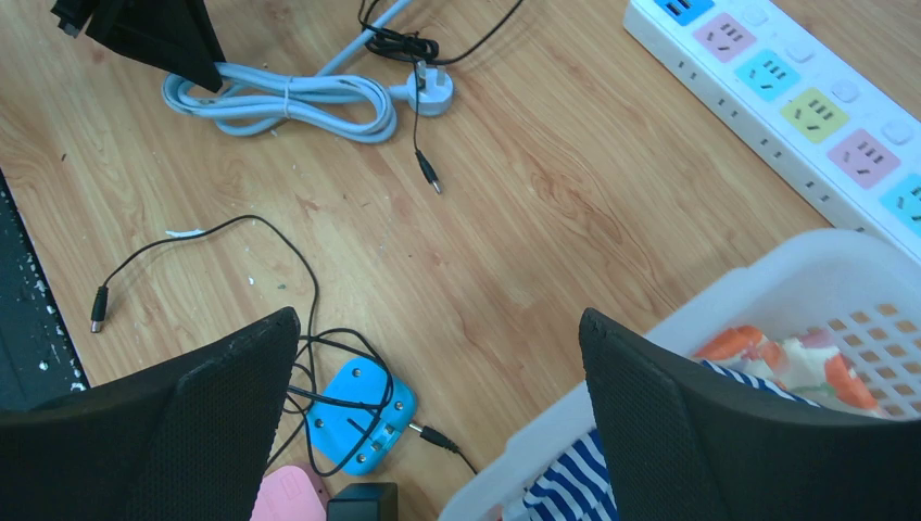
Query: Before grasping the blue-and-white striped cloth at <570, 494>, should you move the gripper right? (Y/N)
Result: Y
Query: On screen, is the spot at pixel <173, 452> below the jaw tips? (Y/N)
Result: Y.
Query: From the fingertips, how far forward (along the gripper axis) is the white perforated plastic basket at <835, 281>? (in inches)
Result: Around 2.3 in to go.
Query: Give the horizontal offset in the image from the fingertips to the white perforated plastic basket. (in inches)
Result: 7.7 in to the right to line up with the white perforated plastic basket.
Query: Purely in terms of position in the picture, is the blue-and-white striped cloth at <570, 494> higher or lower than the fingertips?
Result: The blue-and-white striped cloth at <570, 494> is lower in the picture.
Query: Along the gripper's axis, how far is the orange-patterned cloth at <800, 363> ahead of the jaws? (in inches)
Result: Estimated 1.5 in.
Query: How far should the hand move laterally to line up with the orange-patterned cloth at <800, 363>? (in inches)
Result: Estimate: 7.5 in to the right.
